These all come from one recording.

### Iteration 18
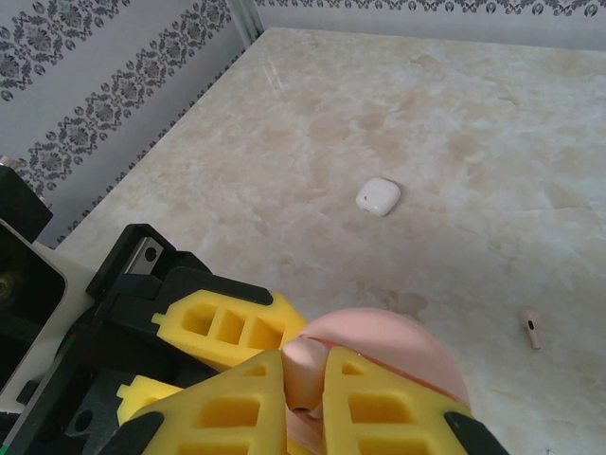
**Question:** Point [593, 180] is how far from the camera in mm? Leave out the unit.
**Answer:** 386


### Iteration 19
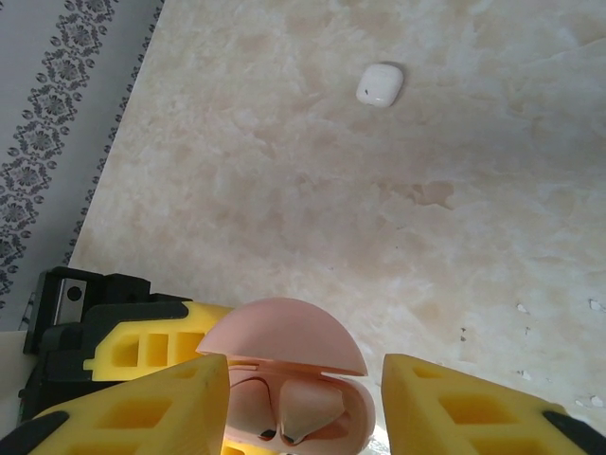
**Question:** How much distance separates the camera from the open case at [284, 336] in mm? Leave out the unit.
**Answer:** 100

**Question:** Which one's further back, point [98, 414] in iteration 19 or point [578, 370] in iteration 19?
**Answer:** point [578, 370] in iteration 19

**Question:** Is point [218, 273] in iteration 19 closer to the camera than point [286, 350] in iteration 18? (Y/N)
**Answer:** N.

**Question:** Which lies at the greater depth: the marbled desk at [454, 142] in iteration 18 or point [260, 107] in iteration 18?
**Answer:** point [260, 107] in iteration 18

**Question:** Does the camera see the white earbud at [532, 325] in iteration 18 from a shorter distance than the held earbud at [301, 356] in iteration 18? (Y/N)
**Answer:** N.

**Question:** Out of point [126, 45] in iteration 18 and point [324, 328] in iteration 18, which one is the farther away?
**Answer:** point [126, 45] in iteration 18

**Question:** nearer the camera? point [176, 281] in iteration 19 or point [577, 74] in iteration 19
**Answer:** point [577, 74] in iteration 19

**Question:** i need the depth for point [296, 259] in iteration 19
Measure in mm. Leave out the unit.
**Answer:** 419

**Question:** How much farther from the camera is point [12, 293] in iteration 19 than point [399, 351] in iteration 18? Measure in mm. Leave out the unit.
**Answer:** 505

